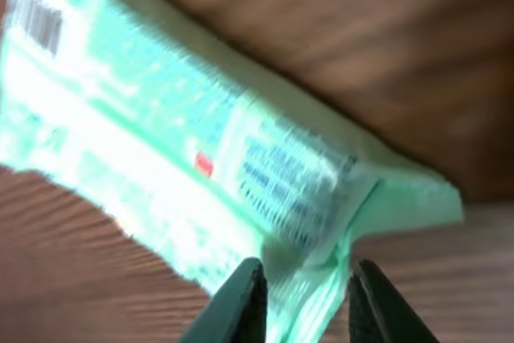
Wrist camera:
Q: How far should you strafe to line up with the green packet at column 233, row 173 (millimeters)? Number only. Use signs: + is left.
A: 16
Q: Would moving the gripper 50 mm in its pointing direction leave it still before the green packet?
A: No
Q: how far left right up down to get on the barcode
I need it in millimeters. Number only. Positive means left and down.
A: 71, -43
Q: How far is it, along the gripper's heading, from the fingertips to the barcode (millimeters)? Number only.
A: 50
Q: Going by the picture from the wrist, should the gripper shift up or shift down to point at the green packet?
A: up
